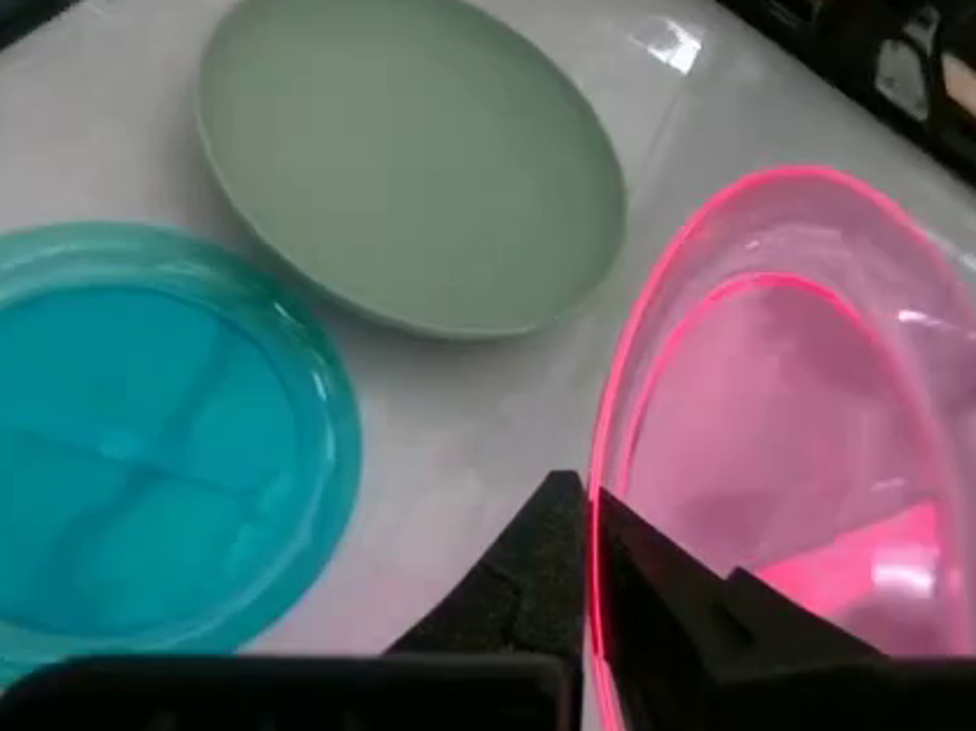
Operator: In this gripper camera view, is the sage green plate at (411,143) too wide to fit between fingers that open to 10 cm? Reply YES or NO.
Robot: YES
Operator: In the photo, is the translucent cyan plate at (82,445) further right or further left than the sage green plate at (411,143)?
Robot: left
Operator: As the frame is displayed, does the sage green plate at (411,143) sit down or up from the translucent cyan plate at (82,445)?
Robot: up
Operator: Seen from the camera, does the sage green plate at (411,143) have to move closer or farther to get over to the translucent cyan plate at (82,445)?
Robot: closer
